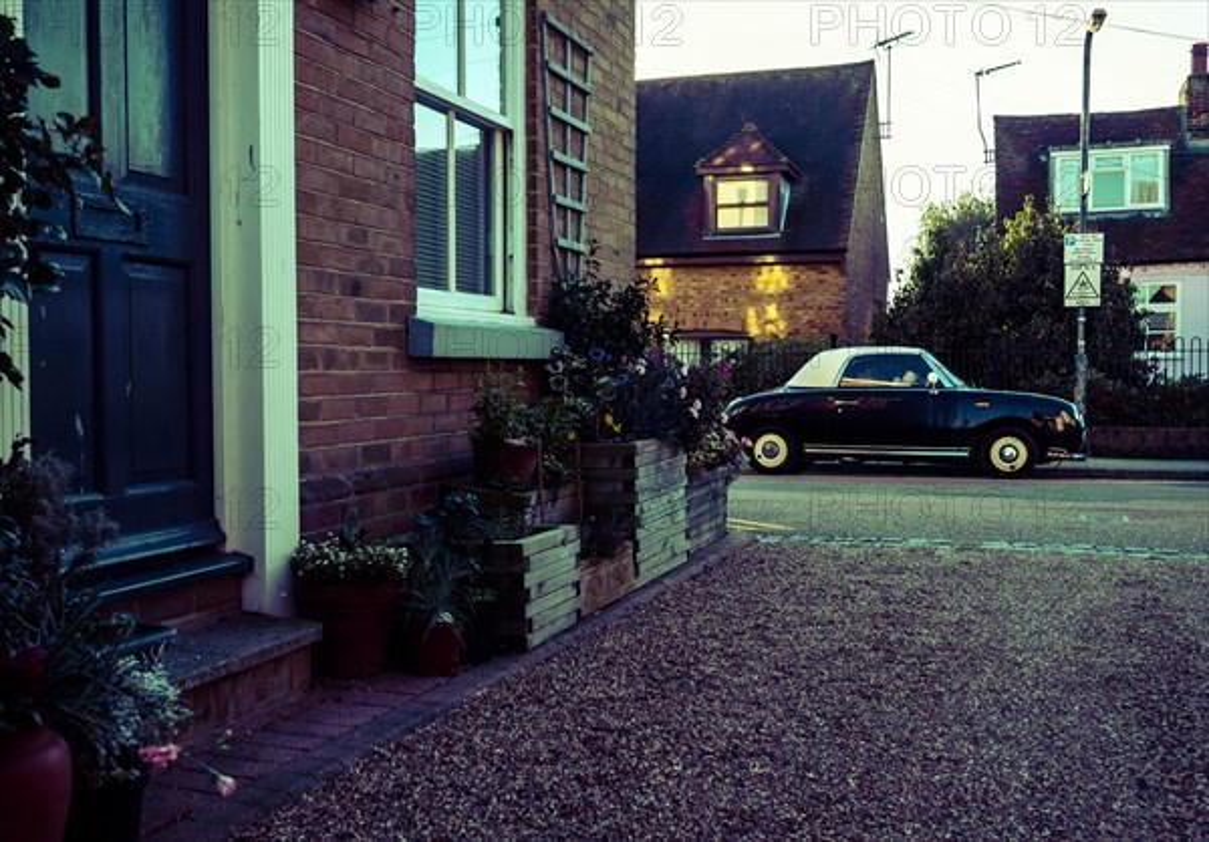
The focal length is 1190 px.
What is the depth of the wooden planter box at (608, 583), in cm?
588.3
